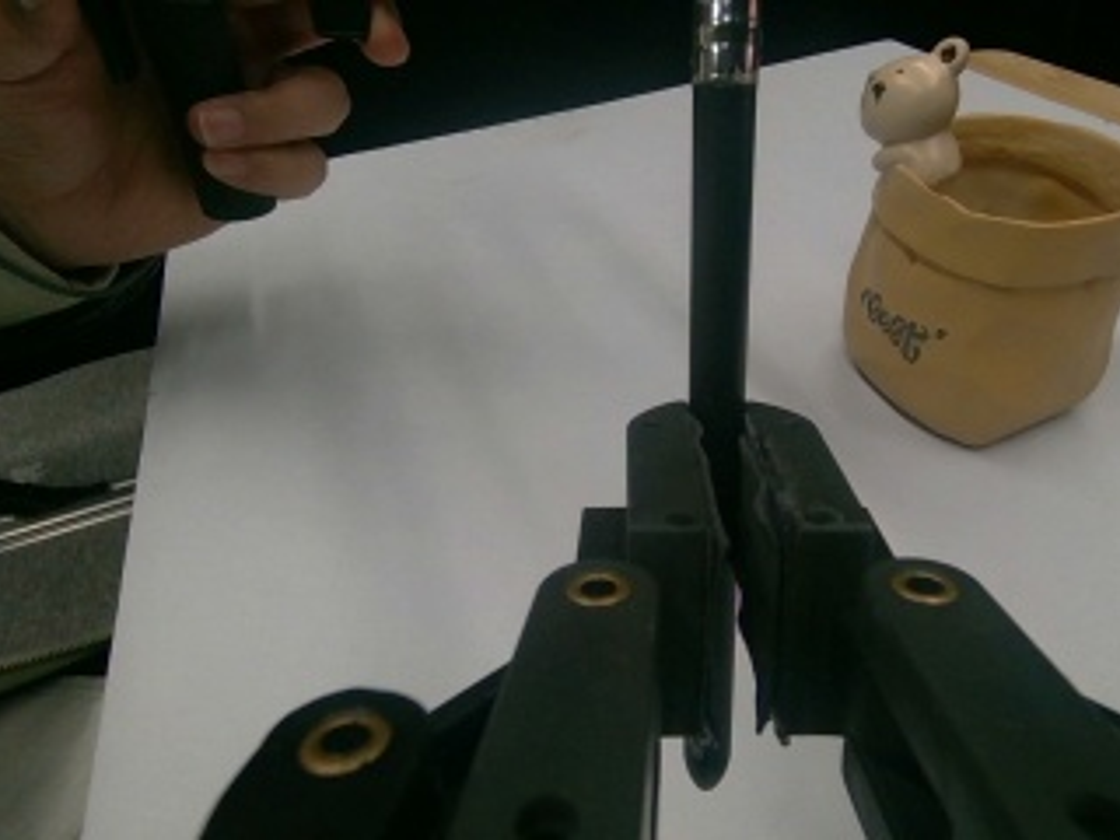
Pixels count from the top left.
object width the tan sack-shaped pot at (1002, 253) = 7.5 cm.
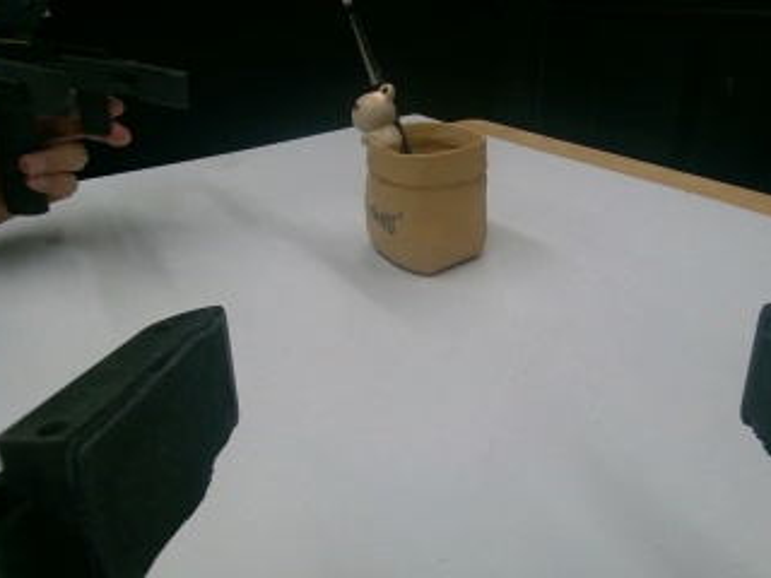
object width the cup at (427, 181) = 7.7 cm.
